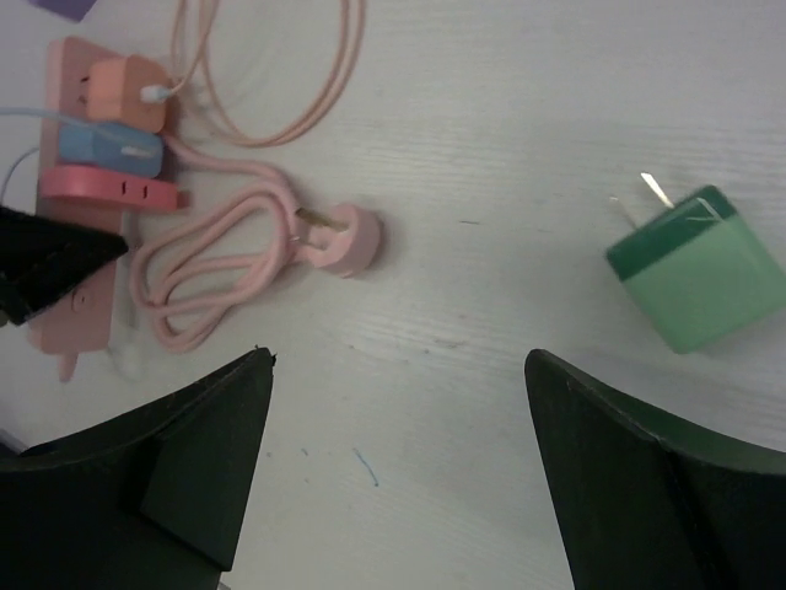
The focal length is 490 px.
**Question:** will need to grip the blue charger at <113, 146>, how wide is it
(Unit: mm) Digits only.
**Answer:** 28

